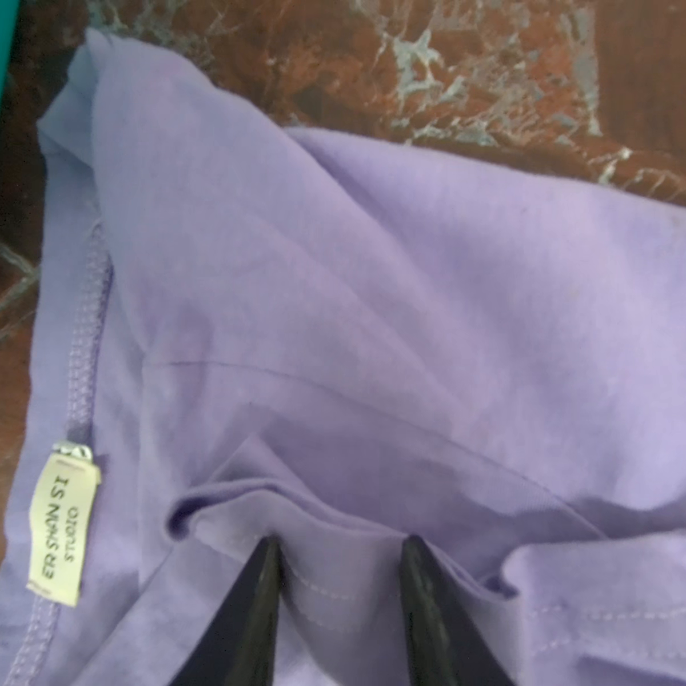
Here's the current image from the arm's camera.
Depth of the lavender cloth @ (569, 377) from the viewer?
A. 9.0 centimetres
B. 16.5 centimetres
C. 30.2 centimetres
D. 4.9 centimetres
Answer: A. 9.0 centimetres
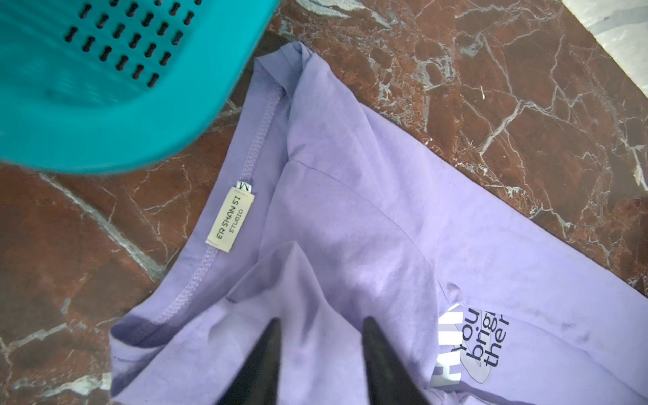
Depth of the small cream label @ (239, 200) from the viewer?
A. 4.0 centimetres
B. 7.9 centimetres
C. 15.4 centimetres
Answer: C. 15.4 centimetres
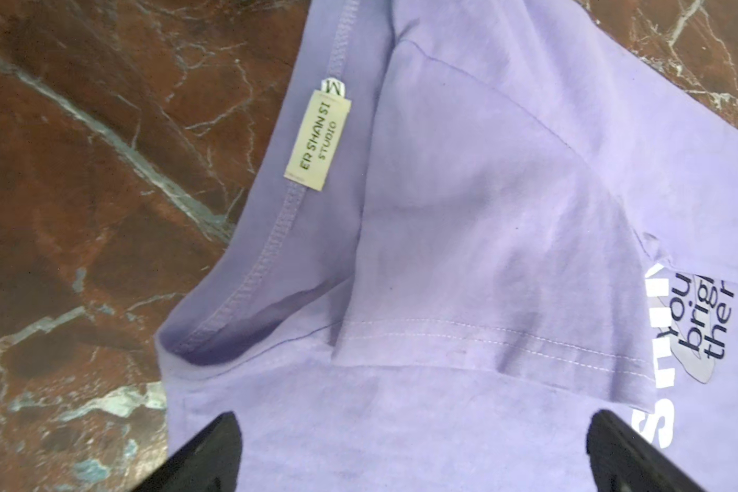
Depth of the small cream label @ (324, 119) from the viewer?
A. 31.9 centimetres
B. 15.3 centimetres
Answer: B. 15.3 centimetres
